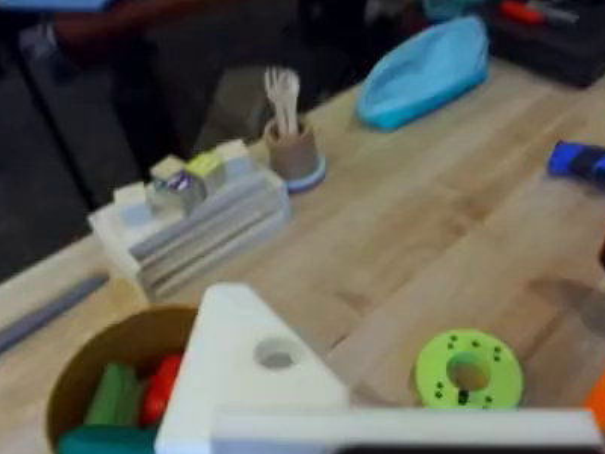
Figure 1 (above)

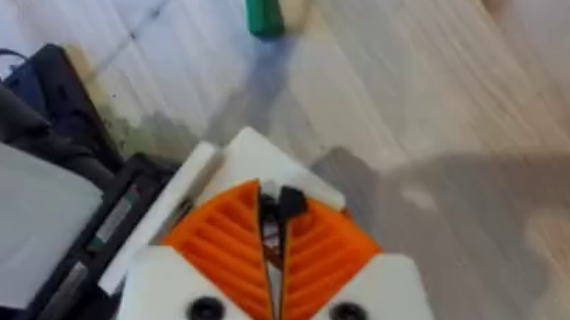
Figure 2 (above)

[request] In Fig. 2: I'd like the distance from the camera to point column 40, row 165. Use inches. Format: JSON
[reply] {"result_in": 7.6}
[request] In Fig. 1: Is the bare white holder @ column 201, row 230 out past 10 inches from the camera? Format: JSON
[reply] {"result": true}
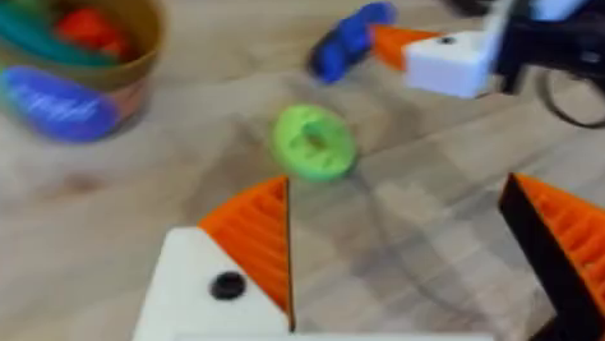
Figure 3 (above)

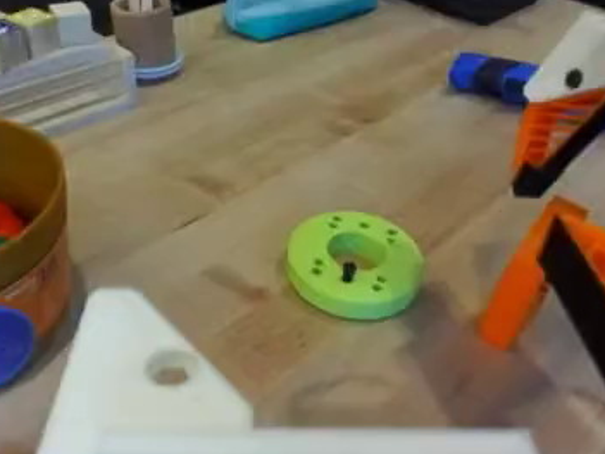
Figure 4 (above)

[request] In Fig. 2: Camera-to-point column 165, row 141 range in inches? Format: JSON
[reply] {"result_in": 16.1}
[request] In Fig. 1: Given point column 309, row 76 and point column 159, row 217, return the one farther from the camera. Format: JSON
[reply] {"result": "point column 309, row 76"}
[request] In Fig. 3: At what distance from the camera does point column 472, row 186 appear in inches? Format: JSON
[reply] {"result_in": 22.8}
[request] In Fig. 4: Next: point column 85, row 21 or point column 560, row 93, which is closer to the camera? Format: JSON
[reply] {"result": "point column 560, row 93"}
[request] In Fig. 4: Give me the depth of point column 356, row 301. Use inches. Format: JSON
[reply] {"result_in": 15.0}
